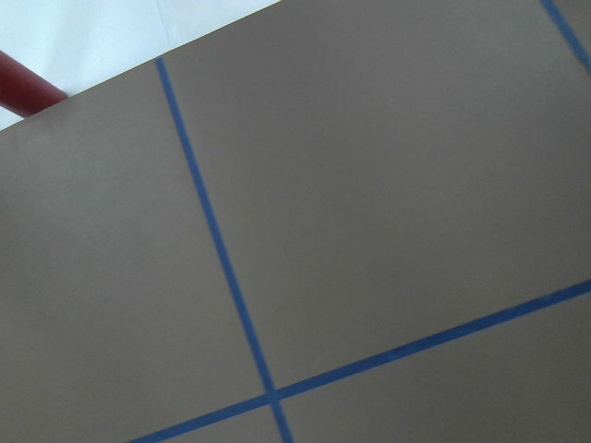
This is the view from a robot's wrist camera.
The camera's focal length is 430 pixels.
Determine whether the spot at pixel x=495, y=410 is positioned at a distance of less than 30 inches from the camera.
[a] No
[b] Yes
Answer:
[b] Yes
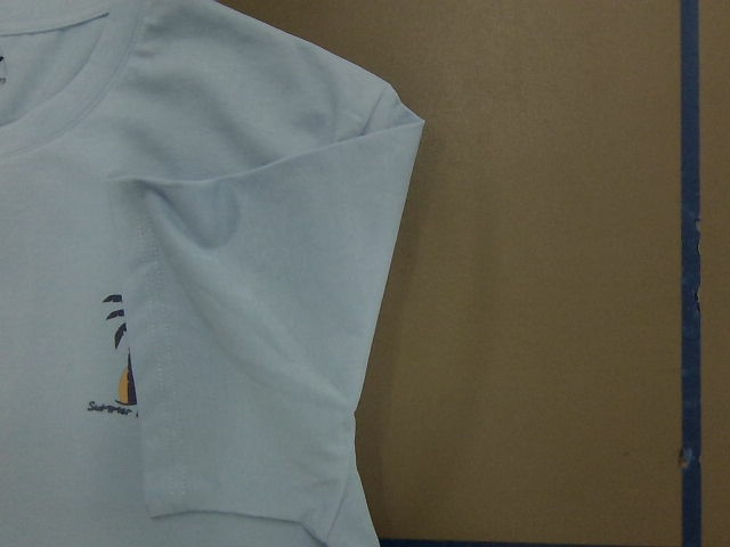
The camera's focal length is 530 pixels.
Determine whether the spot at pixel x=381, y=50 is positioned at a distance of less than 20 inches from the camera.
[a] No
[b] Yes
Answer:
[b] Yes
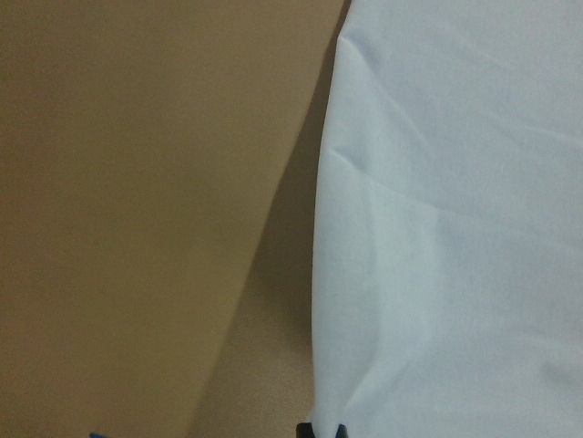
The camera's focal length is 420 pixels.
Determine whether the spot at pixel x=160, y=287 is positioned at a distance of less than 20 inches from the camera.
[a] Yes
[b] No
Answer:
[a] Yes
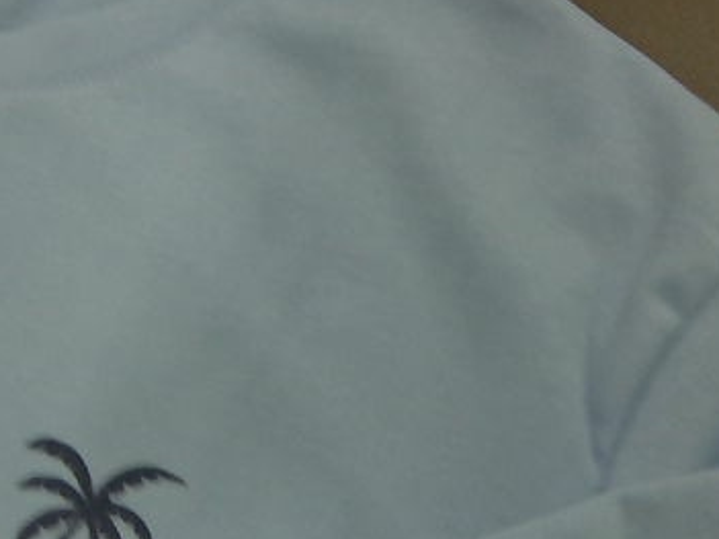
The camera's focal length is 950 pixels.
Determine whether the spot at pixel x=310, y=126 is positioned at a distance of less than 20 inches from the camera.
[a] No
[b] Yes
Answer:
[b] Yes
